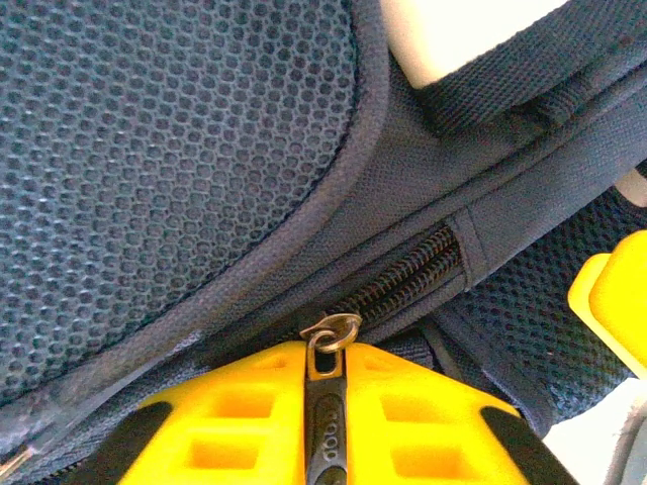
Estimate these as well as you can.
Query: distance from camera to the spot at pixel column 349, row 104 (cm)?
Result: I'd estimate 7.2 cm.
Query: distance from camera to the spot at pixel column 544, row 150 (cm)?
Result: I'd estimate 9.1 cm.
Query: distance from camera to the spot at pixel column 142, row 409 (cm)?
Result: I'd estimate 6.2 cm.
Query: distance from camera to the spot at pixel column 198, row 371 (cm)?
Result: I'd estimate 8.3 cm.
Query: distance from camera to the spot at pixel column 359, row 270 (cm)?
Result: I'd estimate 8.7 cm.
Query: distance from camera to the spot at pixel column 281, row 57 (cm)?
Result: I'd estimate 7.0 cm.
